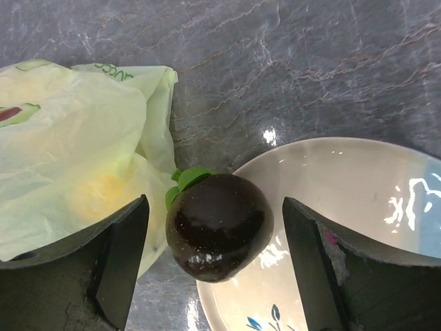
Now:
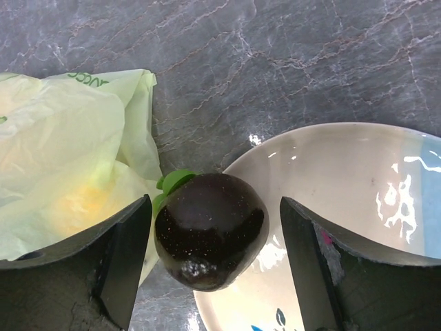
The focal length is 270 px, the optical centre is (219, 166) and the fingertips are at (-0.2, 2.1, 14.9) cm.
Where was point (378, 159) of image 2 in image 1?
[383, 176]
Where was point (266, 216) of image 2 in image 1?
[271, 219]
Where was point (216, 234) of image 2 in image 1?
[224, 236]
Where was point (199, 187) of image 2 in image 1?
[213, 188]
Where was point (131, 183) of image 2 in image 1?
[147, 174]
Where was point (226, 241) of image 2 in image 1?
[232, 242]
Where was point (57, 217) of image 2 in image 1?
[79, 201]
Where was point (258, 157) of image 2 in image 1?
[269, 162]
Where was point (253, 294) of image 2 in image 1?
[252, 289]
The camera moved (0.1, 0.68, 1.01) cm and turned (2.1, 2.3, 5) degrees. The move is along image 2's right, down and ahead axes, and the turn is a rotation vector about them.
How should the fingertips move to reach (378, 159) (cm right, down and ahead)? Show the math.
In image 1: (383, 176)
Lens distortion: small
Without the rotation = (383, 176) rotated by (-2.1, -2.3, -5) degrees = (369, 172)
Disparity in y = 172 - 159 = 13 px
Pixels from centre = 172 - 166 = 6 px
Depth = (focal length × move down - pixels from centre × move ahead) / disparity = (270 × 0.68 - 6 × 1.01) / 13 = (183.6 - 6.06) / 13 = 177.54 / 13 = 13.7 cm
Right of the camera = (x - centre x) × depth / focal length = (378 - 219) × 13.7 / 270 = 8.1 cm
Down from the camera = (y - centre y) × depth / focal length = (159 - 166) × 13.7 / 270 = -0.4 cm
From the fingertips = (right, down, depth) - fingertips = (8.1, -0.4, 13.7) - (-0.2, 2.1, 14.9) = (8.3, -2.5, -1.2) cm
Would the fingertips close on that exact spot? no
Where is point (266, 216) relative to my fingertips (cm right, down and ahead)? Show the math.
In image 1: (271, 219)
Lens distortion: small
Without the rotation = (271, 219) rotated by (-2.1, -2.3, -5) degrees = (265, 225)
Disparity in y = 225 - 216 = 9 px, too small to triangulate
Estimated depth ≈ 14.9 cm
Right of the camera = (x - centre x) × depth / focal length = (266 - 219) × 14.9 / 270 = 2.6 cm
Down from the camera = (y - centre y) × depth / focal length = (216 - 166) × 14.9 / 270 = 2.8 cm
From the fingertips = (right, down, depth) - fingertips = (2.6, 2.8, 14.9) - (-0.2, 2.1, 14.9) = (2.8, 0.7, 0.0) cm
Would the fingertips close on that exact spot? maybe
